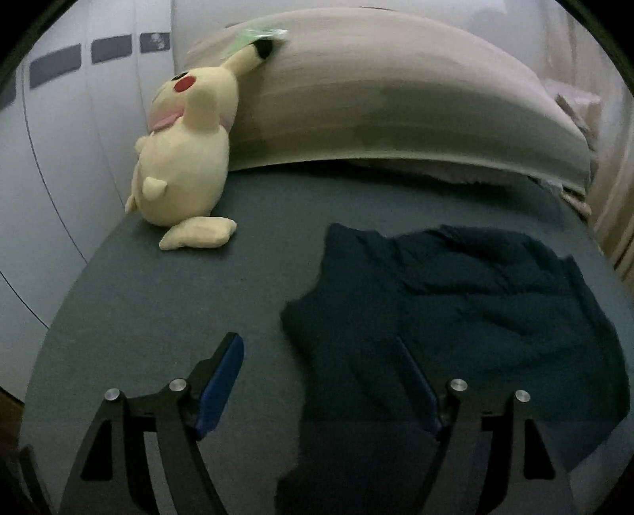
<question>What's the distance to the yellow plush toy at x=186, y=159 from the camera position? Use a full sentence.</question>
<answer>Looking through the camera, the yellow plush toy at x=186, y=159 is about 0.27 meters away.</answer>
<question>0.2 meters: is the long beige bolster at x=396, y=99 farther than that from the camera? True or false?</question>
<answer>True</answer>
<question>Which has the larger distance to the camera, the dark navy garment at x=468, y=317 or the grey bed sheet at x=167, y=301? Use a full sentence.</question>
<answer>Of the two, the dark navy garment at x=468, y=317 and the grey bed sheet at x=167, y=301, the farther is the grey bed sheet.</answer>
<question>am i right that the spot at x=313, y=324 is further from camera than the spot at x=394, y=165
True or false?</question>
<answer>False</answer>
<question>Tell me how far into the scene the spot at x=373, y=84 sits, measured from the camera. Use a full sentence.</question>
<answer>The spot at x=373, y=84 appears at a camera distance of 0.33 meters.</answer>
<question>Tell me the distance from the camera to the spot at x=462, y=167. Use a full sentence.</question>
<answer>The spot at x=462, y=167 appears at a camera distance of 0.44 meters.</answer>
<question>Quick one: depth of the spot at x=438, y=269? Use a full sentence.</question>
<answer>The photo places the spot at x=438, y=269 at a depth of 0.22 meters.</answer>
